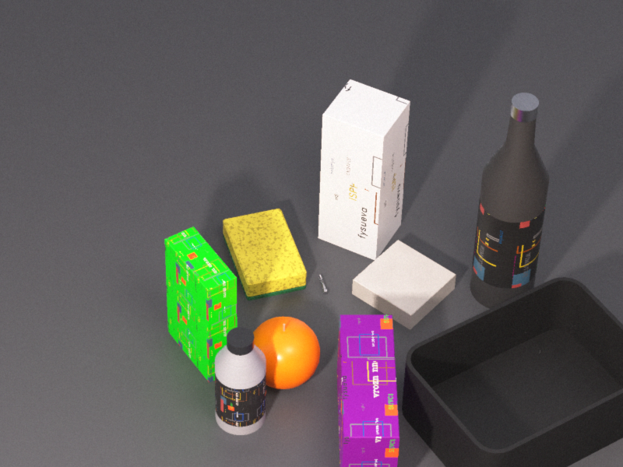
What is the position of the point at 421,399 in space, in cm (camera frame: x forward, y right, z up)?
(238.6, 12.1, -18.3)

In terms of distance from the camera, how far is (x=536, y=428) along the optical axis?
243.6 centimetres

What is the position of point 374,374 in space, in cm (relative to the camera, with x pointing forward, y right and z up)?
(235.9, 6.9, -15.4)

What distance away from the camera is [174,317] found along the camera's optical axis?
97.97 inches

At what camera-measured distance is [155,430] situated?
242.5 cm

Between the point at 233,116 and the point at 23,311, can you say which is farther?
the point at 233,116

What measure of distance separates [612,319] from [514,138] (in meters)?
0.237

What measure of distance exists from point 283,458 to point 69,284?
36.4 cm

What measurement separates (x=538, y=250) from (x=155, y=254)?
1.518ft

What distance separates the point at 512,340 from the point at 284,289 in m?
0.278

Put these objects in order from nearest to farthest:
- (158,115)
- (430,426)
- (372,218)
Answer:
(430,426)
(372,218)
(158,115)

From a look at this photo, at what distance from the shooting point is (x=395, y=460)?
7.635ft

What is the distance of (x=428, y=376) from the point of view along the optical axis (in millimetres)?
2456

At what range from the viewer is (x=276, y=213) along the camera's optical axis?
2625mm

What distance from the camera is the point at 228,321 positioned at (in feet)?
7.943

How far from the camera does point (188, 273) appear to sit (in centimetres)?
239.5
